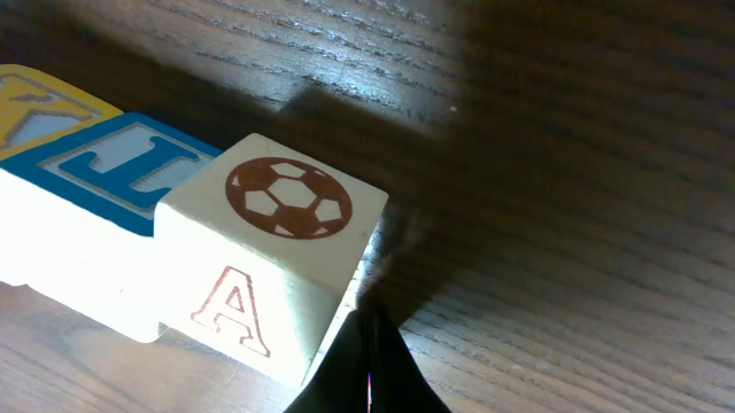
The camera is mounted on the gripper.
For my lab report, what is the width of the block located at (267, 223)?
3.1 cm

